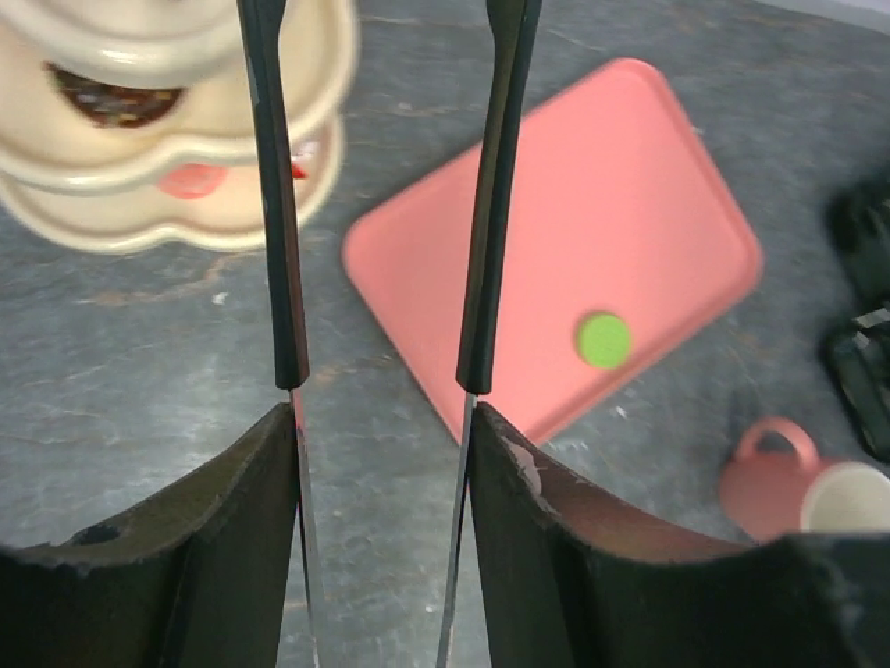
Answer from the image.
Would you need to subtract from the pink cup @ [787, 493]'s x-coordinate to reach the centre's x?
yes
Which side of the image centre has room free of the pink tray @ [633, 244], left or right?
left
